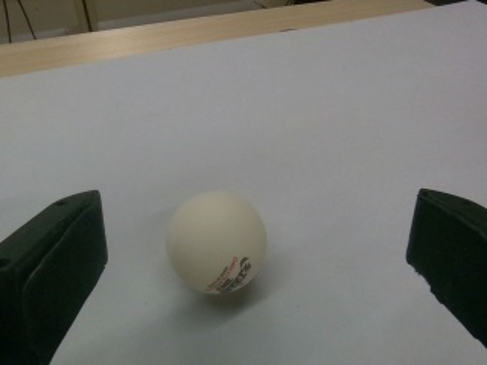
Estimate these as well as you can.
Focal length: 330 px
### Please work out how wide the small white ball seen at x=216, y=242 is.
Around 3.8 centimeters.

### What's the distance between the small white ball seen at x=216, y=242 and the white desk seen at x=324, y=107?
Around 15.8 centimeters.

### I need to know which of the white desk seen at x=324, y=107 and the small white ball seen at x=216, y=242 is farther from the camera.
The white desk.

